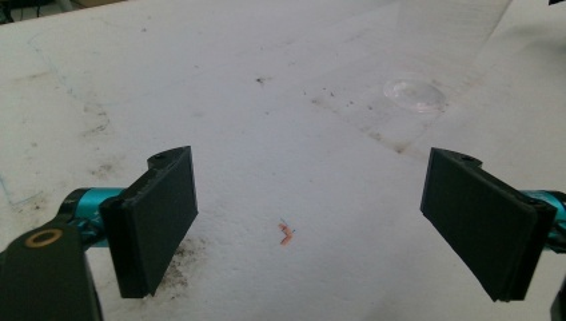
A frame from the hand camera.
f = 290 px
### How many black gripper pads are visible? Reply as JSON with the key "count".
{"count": 2}

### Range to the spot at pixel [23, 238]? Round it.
6cm

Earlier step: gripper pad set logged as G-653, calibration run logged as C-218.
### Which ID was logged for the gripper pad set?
G-653

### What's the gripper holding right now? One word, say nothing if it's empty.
Nothing

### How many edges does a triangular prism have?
Nine edges

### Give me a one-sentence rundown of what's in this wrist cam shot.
Two open black gripper fingers with teal parts hover over a scuffed white surface that has dark smudges and a small orange scrap on it.

